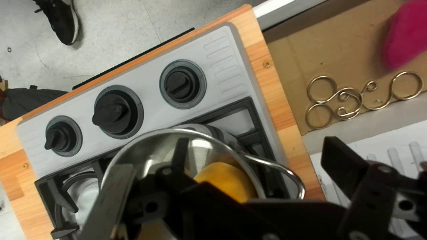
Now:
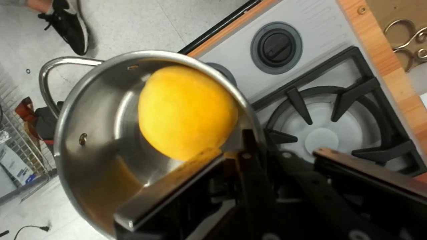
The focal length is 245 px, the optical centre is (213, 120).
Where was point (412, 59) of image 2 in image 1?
[332, 115]
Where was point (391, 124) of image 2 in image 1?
[273, 178]
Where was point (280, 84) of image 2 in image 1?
[182, 119]
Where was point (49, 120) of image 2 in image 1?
[16, 102]
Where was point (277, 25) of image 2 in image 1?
[184, 63]
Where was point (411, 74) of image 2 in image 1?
[325, 130]
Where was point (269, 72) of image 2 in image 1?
[172, 105]
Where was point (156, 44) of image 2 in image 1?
[138, 47]
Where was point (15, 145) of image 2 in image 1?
out of view
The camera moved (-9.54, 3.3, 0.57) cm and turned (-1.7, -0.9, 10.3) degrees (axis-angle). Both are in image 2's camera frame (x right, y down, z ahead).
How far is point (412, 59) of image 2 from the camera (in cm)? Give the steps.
Same point in image 1: (332, 115)
Lens distortion: small
With the camera's turn undone = (332, 115) rotated by (1.7, 0.9, -10.3) degrees = (334, 86)
Disparity in x = 334 - 412 = -78 px
Pixels from centre = 334 - 213 = 121 px
Depth = (focal length · move right - pixels from centre · move ahead) / disparity = (245 · (-9.54) - 121 · 0.57) / (-78) = (-2337.3 - 68.97) / (-78) = -2406.27 / (-78) = 30.8 cm
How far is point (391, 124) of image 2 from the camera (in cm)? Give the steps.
Same point in image 1: (273, 178)
Lens distortion: small
With the camera's turn undone = (273, 178) rotated by (1.7, 0.9, -10.3) degrees = (285, 159)
Disparity in x = 285 - 391 = -106 px
Pixels from centre = 285 - 213 = 72 px
Depth = (focal length · move right - pixels from centre · move ahead) / disparity = (245 · (-9.54) - 72 · 0.57) / (-106) = (-2337.3 - 41.04) / (-106) = -2378.34 / (-106) = 22.4 cm
